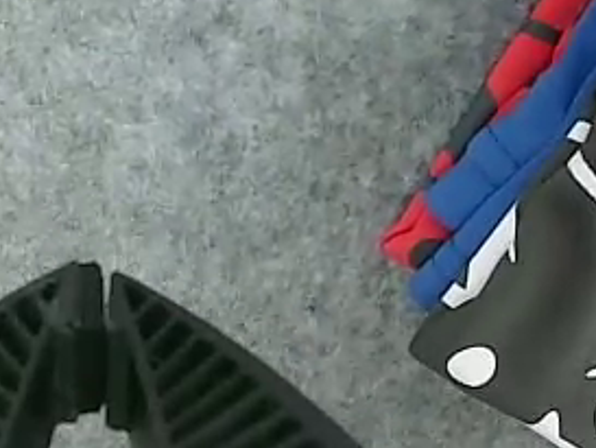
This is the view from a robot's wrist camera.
depth of the point at (280, 350)
Give it in centimetres. Answer: around 27.6cm
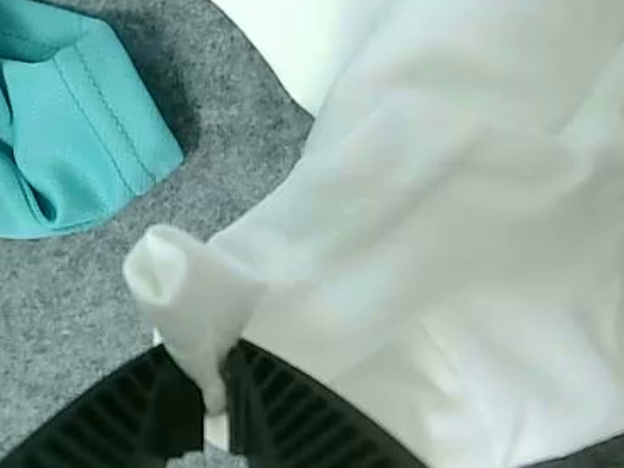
depth of the point at (497, 68)
Give it in centimetres. Answer: around 17.9cm
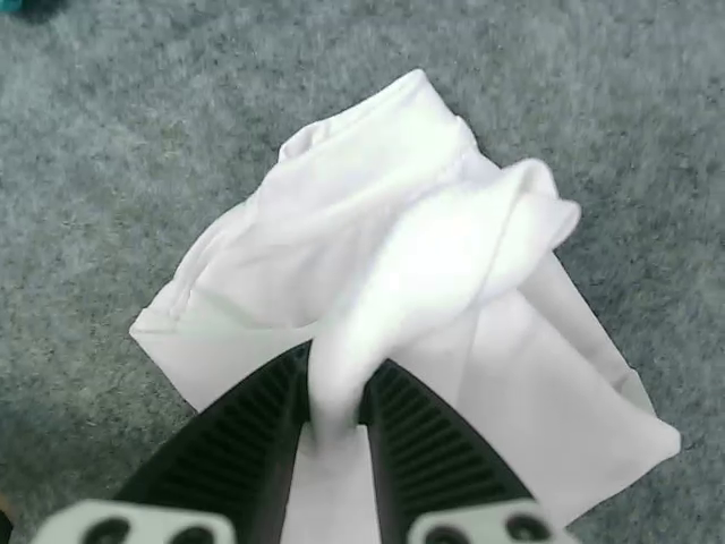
depth of the crumpled white shirt at (374, 227)
Give it in centimetres. Answer: around 15.0cm
